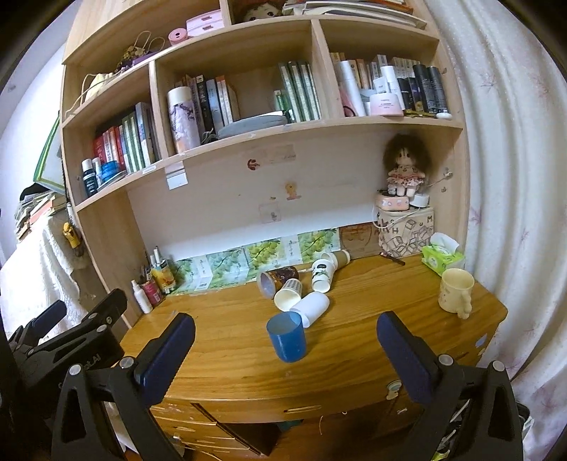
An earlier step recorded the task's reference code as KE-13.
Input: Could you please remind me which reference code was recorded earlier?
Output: The recorded reference code was KE-13.
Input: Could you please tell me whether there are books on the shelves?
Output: Yes, there are.
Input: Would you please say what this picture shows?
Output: It shows a wooden desk with several cups on it, shelves of books above, and black gripper parts in the foreground.
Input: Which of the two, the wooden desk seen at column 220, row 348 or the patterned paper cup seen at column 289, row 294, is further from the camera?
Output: The patterned paper cup.
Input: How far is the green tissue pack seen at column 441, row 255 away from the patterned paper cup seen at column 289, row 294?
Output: Around 45.8 centimeters.
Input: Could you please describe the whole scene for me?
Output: A curved wooden desk holds a group of cups near its middle, with a mug and a green tissue pack towards the right. Above it are wooden shelves filled with books and other items, and a doll sits at the right side. Pale curtains hang on the right, and black gripper parts are visible at the lower edges.
